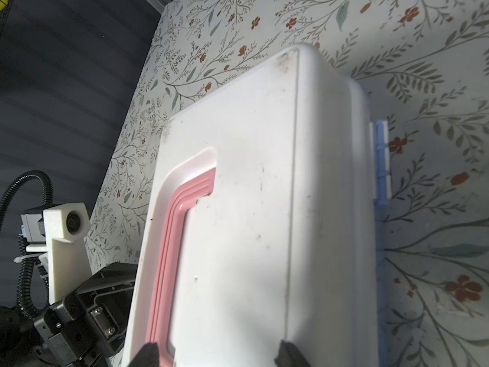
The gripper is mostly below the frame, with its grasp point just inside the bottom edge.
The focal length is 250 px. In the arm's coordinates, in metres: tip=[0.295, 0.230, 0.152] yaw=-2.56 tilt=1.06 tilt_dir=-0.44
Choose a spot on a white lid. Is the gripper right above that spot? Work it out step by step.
White lid: at (242, 228)
Going straight down, the gripper lands at: (249, 351)
Gap right in the picture ≈ 0.001 m
Gap up in the picture ≈ 0.052 m
Picture right, in the arm's axes = (cos(yaw), sin(yaw)) = (cos(-2.56), sin(-2.56)) = (-0.836, -0.549)
Picture up, in the arm's axes = (-sin(yaw), cos(yaw)) = (0.549, -0.836)
Move = gap right × picture right + gap up × picture up = 0.001 × (-0.836, -0.549) + 0.052 × (0.549, -0.836) = (0.028, -0.044) m
New position = tip + move = (0.295, 0.230) + (0.028, -0.044) = (0.323, 0.186) m
Distance to move = √(0.028² + (-0.044)²) = 0.052 m
Lined up (within 0.02 m)? 0.052 ≥ 0.02, so no
